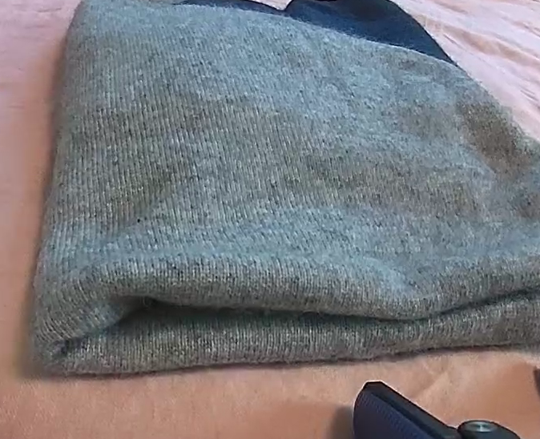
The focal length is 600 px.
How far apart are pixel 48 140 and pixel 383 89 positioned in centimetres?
13.7

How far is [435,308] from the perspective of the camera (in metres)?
0.16

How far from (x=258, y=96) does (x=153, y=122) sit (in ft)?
0.12

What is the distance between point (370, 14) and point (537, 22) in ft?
1.03

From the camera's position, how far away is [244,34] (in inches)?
9.46

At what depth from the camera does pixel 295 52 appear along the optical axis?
234mm

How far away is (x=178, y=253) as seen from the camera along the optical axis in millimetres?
148

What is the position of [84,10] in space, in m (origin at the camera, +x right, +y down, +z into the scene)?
(-0.091, -0.108, 0.282)

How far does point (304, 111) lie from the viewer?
0.20m

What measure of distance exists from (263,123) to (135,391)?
9.6cm

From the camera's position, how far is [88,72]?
21.9 cm

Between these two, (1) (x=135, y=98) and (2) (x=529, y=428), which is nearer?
(2) (x=529, y=428)

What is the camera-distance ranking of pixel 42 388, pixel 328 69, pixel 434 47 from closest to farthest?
pixel 42 388, pixel 328 69, pixel 434 47

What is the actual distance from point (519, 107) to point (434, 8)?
0.21m

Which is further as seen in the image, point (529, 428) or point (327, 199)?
point (327, 199)

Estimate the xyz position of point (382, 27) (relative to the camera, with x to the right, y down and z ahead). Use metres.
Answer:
(0.060, -0.098, 0.297)

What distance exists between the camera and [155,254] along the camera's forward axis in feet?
0.49

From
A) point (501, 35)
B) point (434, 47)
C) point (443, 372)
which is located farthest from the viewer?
point (501, 35)

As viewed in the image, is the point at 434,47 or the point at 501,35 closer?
the point at 434,47

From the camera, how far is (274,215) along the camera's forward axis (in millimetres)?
174

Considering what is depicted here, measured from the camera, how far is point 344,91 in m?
0.23

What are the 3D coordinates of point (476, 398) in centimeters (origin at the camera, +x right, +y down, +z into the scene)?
(6.0, 4.9, 15.8)

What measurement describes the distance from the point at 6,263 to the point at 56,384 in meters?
0.05
